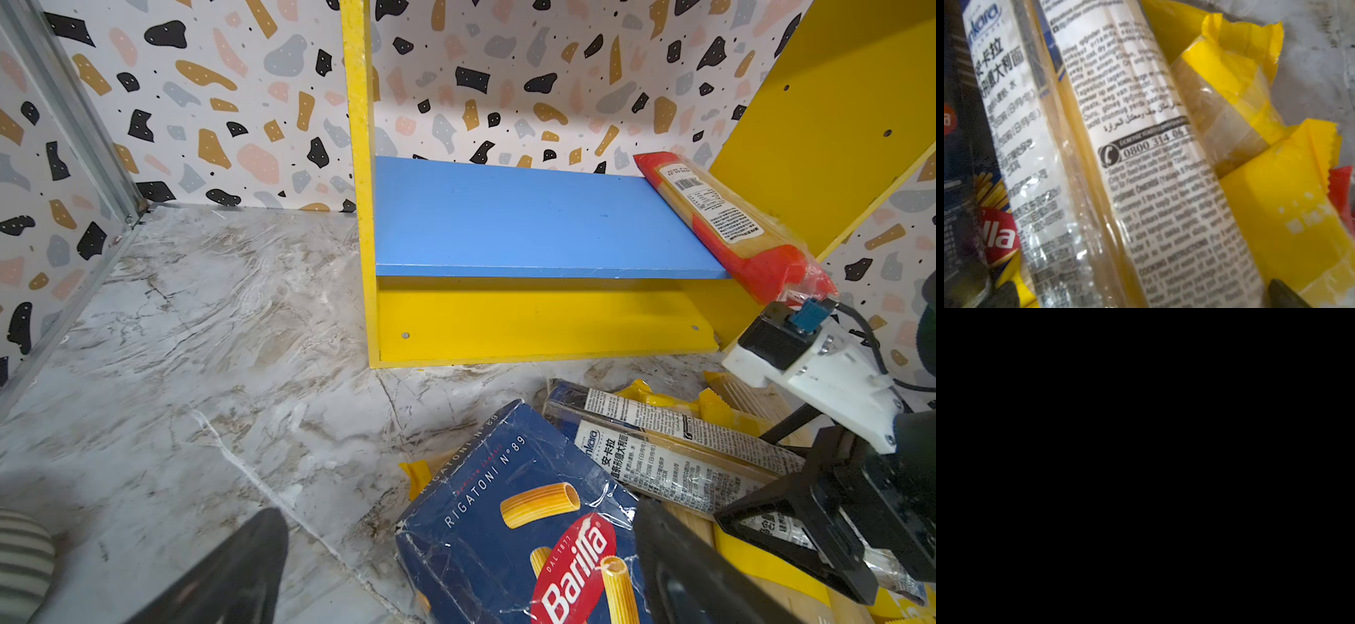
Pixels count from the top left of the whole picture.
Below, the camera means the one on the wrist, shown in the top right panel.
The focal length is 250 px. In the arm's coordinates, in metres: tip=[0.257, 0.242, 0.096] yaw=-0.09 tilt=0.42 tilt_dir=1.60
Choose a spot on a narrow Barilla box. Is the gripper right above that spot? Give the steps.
Narrow Barilla box: pixel (995, 231)
Where the gripper would land: (1139, 294)
Gap right in the picture ~ -0.090 m
Gap up in the picture ~ 0.002 m
Picture right, in the arm's axes = (cos(yaw), sin(yaw)) = (cos(-0.09), sin(-0.09)) = (0.996, -0.090)
Picture up, in the arm's axes = (-sin(yaw), cos(yaw)) = (0.090, 0.996)
Move = gap right * picture right + gap up * picture up = -0.090 * (0.996, -0.090) + 0.002 * (0.090, 0.996) = (-0.089, 0.010) m
New position = tip + move = (0.257, 0.242) + (-0.089, 0.010) = (0.168, 0.252) m
Distance to move = sqrt((-0.089)**2 + 0.010**2) = 0.090 m
Lined up (within 0.02 m)? 0.090 >= 0.02, so no
